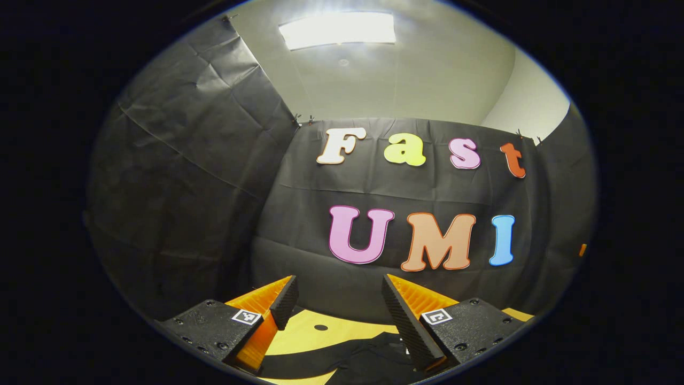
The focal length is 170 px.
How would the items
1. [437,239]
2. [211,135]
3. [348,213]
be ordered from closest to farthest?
[211,135], [437,239], [348,213]

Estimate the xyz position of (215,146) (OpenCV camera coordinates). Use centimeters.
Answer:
(-51.0, -22.0, 51.4)

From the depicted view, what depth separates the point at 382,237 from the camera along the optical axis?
69.6 centimetres

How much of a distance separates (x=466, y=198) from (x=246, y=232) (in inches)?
44.68

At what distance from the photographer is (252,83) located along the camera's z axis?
598 millimetres

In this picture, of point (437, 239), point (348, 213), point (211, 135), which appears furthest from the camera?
point (348, 213)

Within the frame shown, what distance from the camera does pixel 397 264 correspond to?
628mm

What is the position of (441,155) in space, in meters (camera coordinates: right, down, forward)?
(0.548, -0.241, 0.796)

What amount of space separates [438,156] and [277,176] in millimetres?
962

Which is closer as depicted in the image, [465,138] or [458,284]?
[458,284]

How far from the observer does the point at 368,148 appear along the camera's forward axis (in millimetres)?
918

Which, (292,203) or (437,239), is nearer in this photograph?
(437,239)

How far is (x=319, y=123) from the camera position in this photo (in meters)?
1.135

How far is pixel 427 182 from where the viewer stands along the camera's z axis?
75.4 cm

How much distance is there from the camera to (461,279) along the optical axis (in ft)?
1.679

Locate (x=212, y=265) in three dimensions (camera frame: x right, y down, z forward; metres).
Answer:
(-0.560, 0.349, 0.512)

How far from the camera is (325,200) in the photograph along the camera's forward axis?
2.772 feet

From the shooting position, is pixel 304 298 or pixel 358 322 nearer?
pixel 358 322

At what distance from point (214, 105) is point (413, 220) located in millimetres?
1013

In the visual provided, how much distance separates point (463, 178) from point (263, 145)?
1.102 metres

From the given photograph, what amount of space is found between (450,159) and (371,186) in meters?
0.484

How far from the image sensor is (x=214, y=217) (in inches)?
21.66

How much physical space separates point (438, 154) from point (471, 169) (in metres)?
0.215
